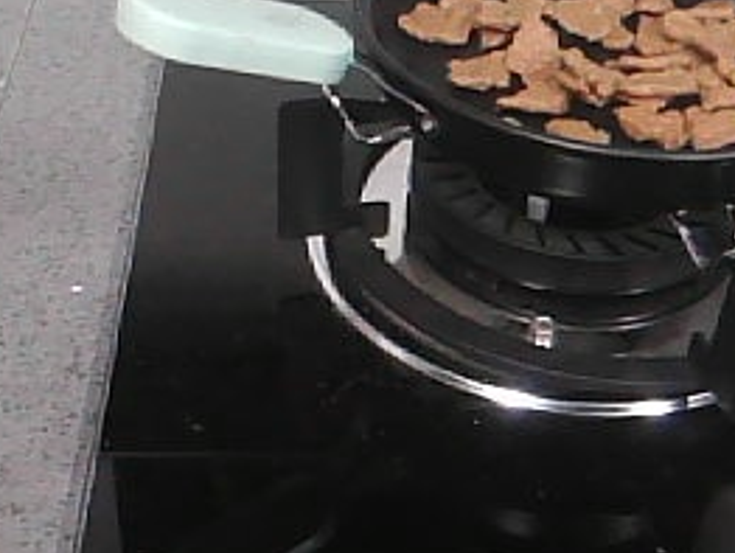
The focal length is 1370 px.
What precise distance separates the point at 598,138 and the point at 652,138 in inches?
0.63

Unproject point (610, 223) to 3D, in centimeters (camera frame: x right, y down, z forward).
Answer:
(7.3, -1.6, 41.5)

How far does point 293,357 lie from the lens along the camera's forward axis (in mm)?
422

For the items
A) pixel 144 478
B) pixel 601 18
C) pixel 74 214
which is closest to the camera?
pixel 144 478

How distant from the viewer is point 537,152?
0.361 metres

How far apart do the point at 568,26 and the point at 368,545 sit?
0.595 feet

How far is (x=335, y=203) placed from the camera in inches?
17.13

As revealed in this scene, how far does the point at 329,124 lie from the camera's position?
0.415 m

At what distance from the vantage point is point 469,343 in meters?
0.404

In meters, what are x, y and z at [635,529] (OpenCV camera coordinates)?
(0.073, 0.069, 0.372)

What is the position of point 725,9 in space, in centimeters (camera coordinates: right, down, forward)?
(11.8, -8.7, 45.7)

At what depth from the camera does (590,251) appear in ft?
1.346

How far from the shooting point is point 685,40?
43.7 cm

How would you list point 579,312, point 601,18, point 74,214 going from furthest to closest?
1. point 74,214
2. point 601,18
3. point 579,312

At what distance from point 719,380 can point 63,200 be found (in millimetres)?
235

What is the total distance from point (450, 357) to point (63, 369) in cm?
11.9

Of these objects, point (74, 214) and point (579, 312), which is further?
point (74, 214)

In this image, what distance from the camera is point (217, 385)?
41.2 centimetres

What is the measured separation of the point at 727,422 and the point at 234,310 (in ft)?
0.512

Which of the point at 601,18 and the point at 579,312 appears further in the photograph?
the point at 601,18

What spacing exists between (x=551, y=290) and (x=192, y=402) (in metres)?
0.113

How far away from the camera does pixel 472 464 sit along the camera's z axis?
38.8 centimetres

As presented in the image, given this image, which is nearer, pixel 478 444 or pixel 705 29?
pixel 478 444
